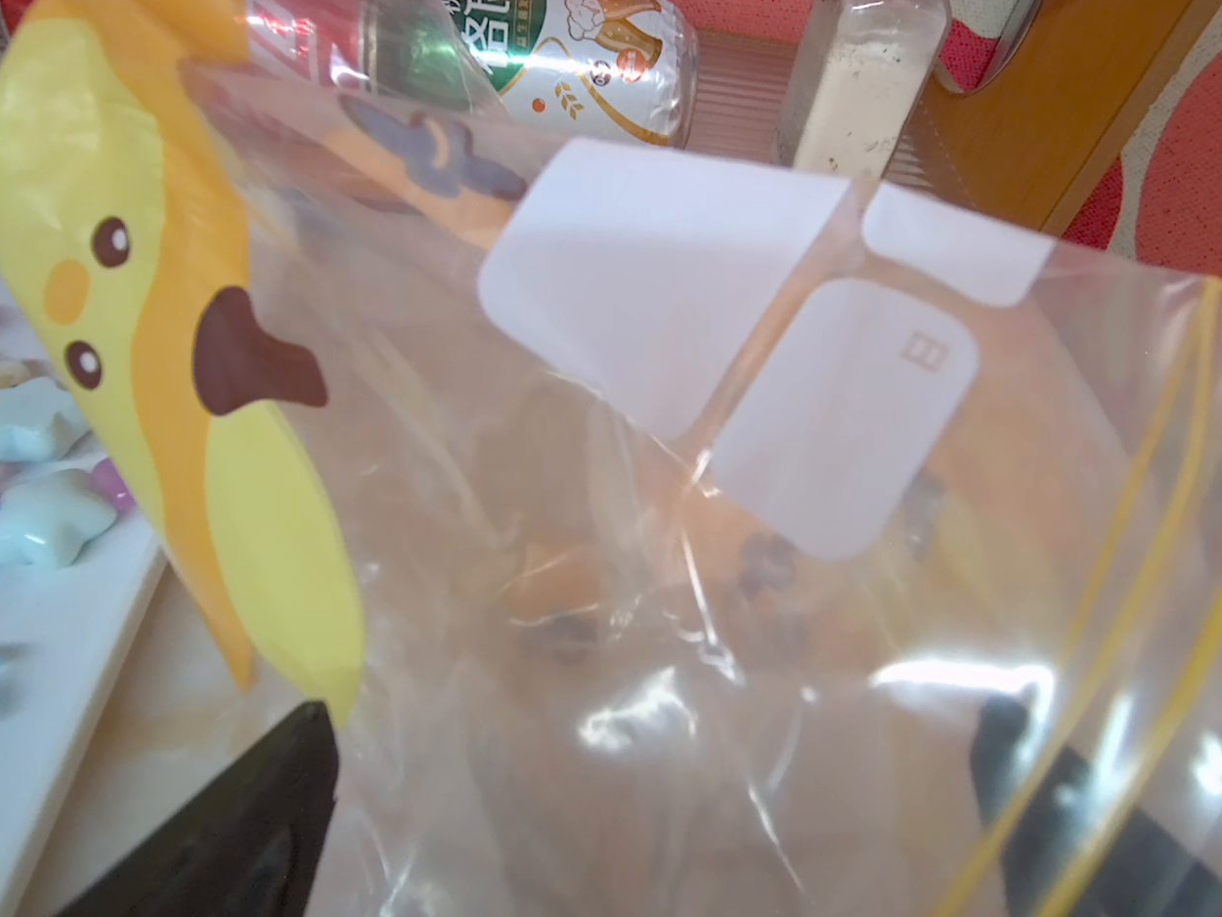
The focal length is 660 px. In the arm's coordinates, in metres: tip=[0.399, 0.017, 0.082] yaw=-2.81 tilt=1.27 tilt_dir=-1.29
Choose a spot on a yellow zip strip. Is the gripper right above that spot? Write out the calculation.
Yellow zip strip: at (1070, 885)
Where the gripper would land: (600, 857)
Error right in the image ≈ 0.048 m
Error up in the image ≈ -0.017 m
Image right, in the arm's axes = (cos(yaw), sin(yaw)) = (cos(-2.81), sin(-2.81)) = (-0.946, -0.326)
Image up, in the arm's axes = (-sin(yaw), cos(yaw)) = (0.326, -0.946)
Move = error right * image right + error up * image up = 0.048 * (-0.946, -0.326) + (-0.017) * (0.326, -0.946) = (-0.051, 0.000) m
Goal = tip + move = (0.399, 0.017) + (-0.051, 0.000) = (0.348, 0.017) m
Distance to move = sqrt((-0.051)^2 + 0.000^2) = 0.051 m
Lined up (within 0.02 m)? 0.051 >= 0.02, so no
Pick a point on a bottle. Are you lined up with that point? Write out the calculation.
Bottle: at (875, 33)
Where the gripper would land: (600, 857)
Error right in the image ≈ 0.076 m
Error up in the image ≈ 0.219 m
Image right, in the arm's axes = (cos(yaw), sin(yaw)) = (cos(-2.81), sin(-2.81)) = (-0.946, -0.326)
Image up, in the arm's axes = (-sin(yaw), cos(yaw)) = (0.326, -0.946)
Move = error right * image right + error up * image up = 0.076 * (-0.946, -0.326) + 0.219 * (0.326, -0.946) = (-0.001, -0.232) m
Goal = tip + move = (0.399, 0.017) + (-0.001, -0.232) = (0.398, -0.215) m
Distance to move = sqrt((-0.001)^2 + (-0.232)^2) = 0.232 m
Lined up (within 0.02 m)? 0.232 >= 0.02, so no
